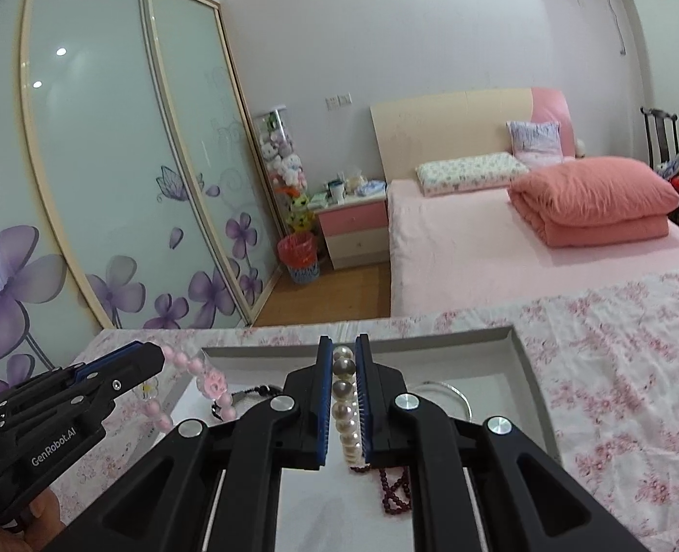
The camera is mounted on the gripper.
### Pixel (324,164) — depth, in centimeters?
about 207.3 cm

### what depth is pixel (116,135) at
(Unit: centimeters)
about 88.6 cm

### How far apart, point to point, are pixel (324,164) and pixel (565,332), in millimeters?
about 2059 mm

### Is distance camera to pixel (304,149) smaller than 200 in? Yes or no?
yes

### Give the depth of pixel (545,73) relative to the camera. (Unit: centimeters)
about 141.0 cm

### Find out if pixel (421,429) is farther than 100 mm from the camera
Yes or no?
no

